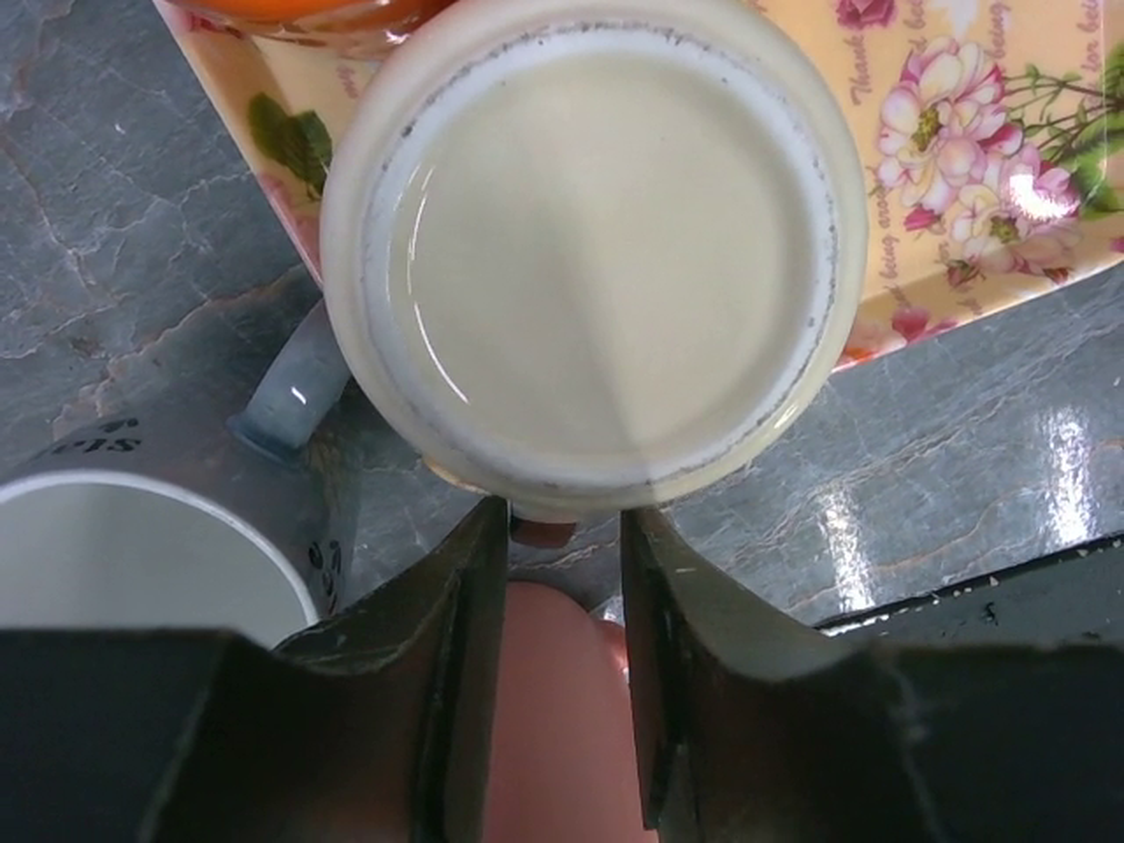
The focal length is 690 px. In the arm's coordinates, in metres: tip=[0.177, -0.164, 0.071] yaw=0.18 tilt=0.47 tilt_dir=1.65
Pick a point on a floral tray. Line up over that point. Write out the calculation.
Floral tray: at (986, 106)
Where the gripper would land: (555, 403)
Gap right in the image ≈ 0.110 m
Gap up in the image ≈ 0.082 m
Image right, in the arm's axes = (cos(yaw), sin(yaw)) = (cos(0.18), sin(0.18)) = (0.984, 0.179)
Image up, in the arm's axes = (-sin(yaw), cos(yaw)) = (-0.179, 0.984)
Move = gap right × image right + gap up × image up = 0.110 × (0.984, 0.179) + 0.082 × (-0.179, 0.984) = (0.094, 0.100) m
New position = tip + move = (0.177, -0.164) + (0.094, 0.100) = (0.271, -0.064) m
Length of the move = √(0.094² + 0.100²) = 0.137 m
Lined up before the move (within 0.02 m)? 0.137 ≥ 0.02, so no
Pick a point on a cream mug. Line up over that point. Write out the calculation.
Cream mug: at (594, 218)
Where the gripper would land: (555, 403)
Gap right in the image ≈ 0.003 m
Gap up in the image ≈ 0.066 m
Image right, in the arm's axes = (cos(yaw), sin(yaw)) = (cos(0.18), sin(0.18)) = (0.984, 0.179)
Image up, in the arm's axes = (-sin(yaw), cos(yaw)) = (-0.179, 0.984)
Move = gap right × image right + gap up × image up = 0.003 × (0.984, 0.179) + 0.066 × (-0.179, 0.984) = (-0.009, 0.065) m
New position = tip + move = (0.177, -0.164) + (-0.009, 0.065) = (0.168, -0.099) m
Length of the move = √((-0.009)² + 0.065²) = 0.066 m
Lined up before the move (within 0.02 m)? 0.066 ≥ 0.02, so no
